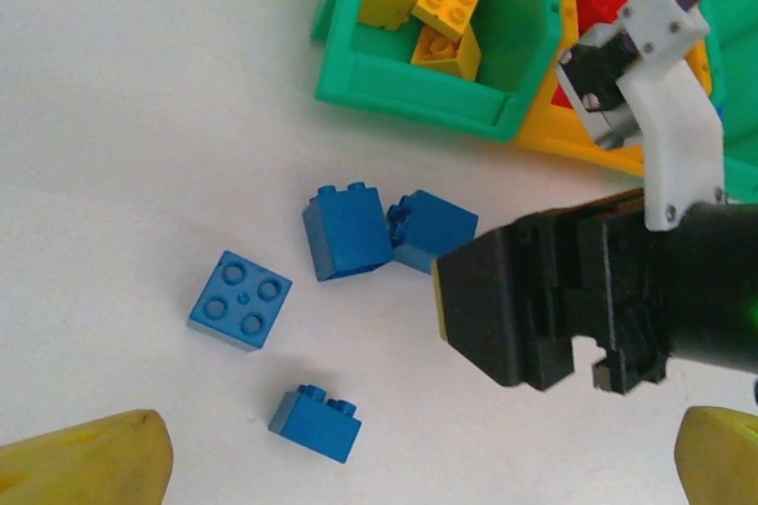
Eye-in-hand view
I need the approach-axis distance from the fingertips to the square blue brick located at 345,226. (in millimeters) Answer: Estimated 155mm.
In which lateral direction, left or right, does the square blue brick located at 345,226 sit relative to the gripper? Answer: Left, as far as I can tell.
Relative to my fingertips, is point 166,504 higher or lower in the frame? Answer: Point 166,504 is lower in the frame.
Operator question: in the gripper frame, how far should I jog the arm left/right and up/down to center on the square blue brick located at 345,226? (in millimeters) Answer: Move the gripper 36mm left and 26mm down.
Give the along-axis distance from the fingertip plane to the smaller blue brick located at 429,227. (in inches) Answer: Around 6.8in to go.
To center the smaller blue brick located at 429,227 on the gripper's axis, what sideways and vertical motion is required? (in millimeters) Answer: Move 5mm right and 34mm down.
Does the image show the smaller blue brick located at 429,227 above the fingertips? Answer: Yes.
